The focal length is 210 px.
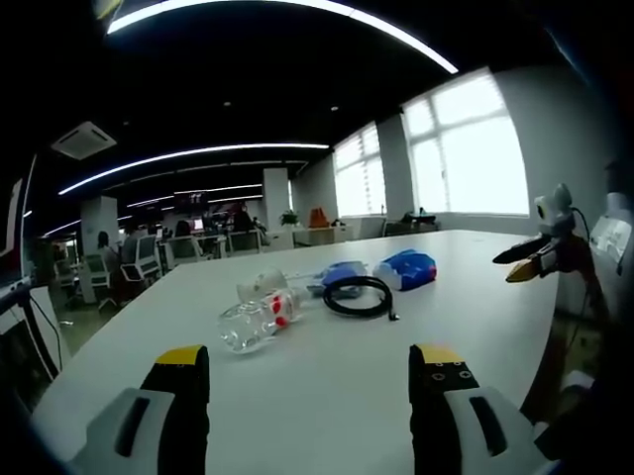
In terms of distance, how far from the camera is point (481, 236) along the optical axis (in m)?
1.036

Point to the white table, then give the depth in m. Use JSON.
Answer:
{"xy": [327, 365], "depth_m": 0.214}

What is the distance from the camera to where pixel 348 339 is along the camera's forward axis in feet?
0.867

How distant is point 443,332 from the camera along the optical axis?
0.235 meters

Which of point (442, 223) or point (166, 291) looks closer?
point (166, 291)

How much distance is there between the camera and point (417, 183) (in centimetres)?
257.7

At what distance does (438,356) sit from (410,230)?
241.7 cm

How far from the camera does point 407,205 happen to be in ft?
8.962

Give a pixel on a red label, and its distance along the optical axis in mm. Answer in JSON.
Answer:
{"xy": [280, 322], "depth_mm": 289}

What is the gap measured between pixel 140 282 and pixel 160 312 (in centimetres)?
241.6

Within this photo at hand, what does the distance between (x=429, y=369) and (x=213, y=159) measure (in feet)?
17.778

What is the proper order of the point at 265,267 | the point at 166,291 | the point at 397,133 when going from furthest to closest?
the point at 397,133 > the point at 265,267 > the point at 166,291

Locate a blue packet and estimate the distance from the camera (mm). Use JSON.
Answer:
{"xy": [406, 268], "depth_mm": 432}

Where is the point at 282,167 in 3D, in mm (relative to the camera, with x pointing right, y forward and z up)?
(-829, 5252, 2140)

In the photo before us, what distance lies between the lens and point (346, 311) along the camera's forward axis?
1.080ft

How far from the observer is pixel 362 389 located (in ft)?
0.552

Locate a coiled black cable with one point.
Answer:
[358, 295]

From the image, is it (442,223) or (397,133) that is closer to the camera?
(442,223)

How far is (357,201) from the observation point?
4.093 meters

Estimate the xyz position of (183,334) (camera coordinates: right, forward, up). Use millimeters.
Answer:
(-219, 282, -146)

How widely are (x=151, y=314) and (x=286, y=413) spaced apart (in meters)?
0.404
